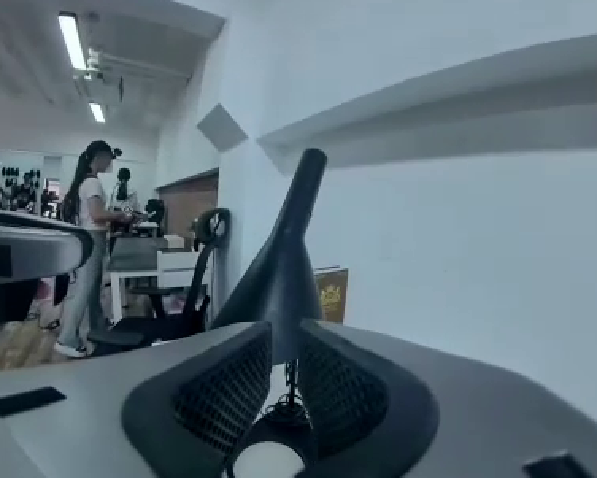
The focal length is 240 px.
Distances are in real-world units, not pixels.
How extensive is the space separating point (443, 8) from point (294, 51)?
576 millimetres

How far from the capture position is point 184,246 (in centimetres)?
198.8

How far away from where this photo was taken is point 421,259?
2.015 feet

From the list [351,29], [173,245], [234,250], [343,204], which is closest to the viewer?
[351,29]

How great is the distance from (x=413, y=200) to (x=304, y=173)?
1.348ft

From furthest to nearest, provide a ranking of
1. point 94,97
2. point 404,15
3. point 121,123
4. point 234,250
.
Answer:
point 121,123 → point 94,97 → point 234,250 → point 404,15

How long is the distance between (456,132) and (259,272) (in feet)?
1.907

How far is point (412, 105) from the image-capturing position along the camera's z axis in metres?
0.568

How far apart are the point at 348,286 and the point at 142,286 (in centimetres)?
128.7

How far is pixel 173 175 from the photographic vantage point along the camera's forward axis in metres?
3.002

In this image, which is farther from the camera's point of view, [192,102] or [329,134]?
[192,102]

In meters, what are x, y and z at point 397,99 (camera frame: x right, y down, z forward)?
(0.265, -0.358, 0.537)

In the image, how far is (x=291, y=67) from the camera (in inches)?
29.92

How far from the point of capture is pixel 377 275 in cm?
73.1

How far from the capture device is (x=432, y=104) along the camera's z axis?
1.743ft

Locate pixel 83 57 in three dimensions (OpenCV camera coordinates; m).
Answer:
(-2.628, -2.097, 1.761)

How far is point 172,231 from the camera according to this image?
3.714 metres

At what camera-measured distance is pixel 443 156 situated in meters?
0.537

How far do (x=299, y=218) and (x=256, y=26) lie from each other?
3.895 ft

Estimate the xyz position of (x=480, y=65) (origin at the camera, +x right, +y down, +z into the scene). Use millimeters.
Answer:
(362, -321, 329)

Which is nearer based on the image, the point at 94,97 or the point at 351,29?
the point at 351,29

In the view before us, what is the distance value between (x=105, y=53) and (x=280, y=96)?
2844 millimetres

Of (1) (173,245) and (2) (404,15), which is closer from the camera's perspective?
(2) (404,15)
